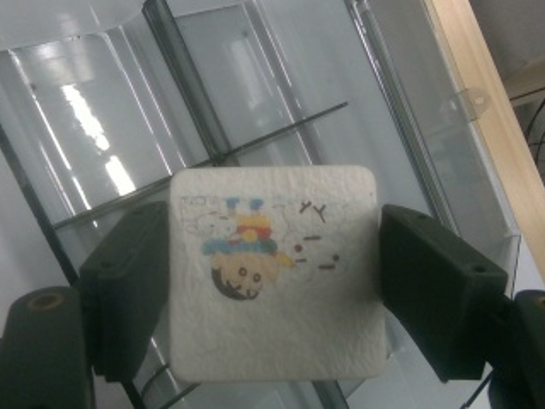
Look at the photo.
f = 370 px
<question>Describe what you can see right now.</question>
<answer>My two dark gripper fingers are holding a whitish square with rounded corners and a cartoon print, above a clear divided container with a strip of light wood to the right.</answer>
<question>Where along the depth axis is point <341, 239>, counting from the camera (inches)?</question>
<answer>3.5 in</answer>
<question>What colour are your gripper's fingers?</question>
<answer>Black or dark grey</answer>
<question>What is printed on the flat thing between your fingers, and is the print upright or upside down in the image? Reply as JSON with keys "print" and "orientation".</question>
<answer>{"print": "cartoon character", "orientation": "upside down"}</answer>
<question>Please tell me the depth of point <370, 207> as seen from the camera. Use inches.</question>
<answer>3.6 in</answer>
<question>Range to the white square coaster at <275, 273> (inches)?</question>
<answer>3.4 in</answer>
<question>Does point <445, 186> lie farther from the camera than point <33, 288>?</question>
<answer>Yes</answer>
